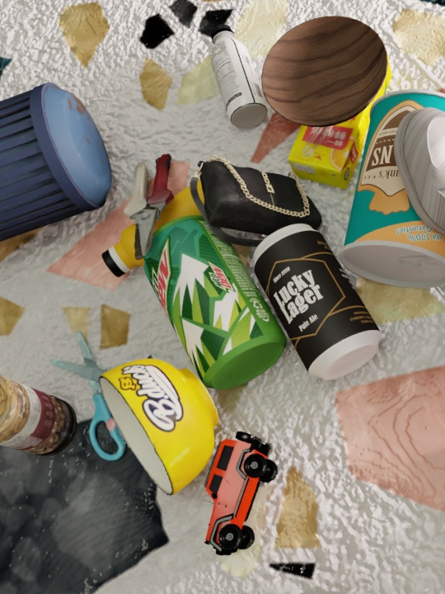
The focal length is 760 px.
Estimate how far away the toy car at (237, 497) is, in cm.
63.8
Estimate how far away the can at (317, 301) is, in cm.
66.6
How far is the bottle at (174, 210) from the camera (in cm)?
73.9
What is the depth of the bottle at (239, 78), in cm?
78.2
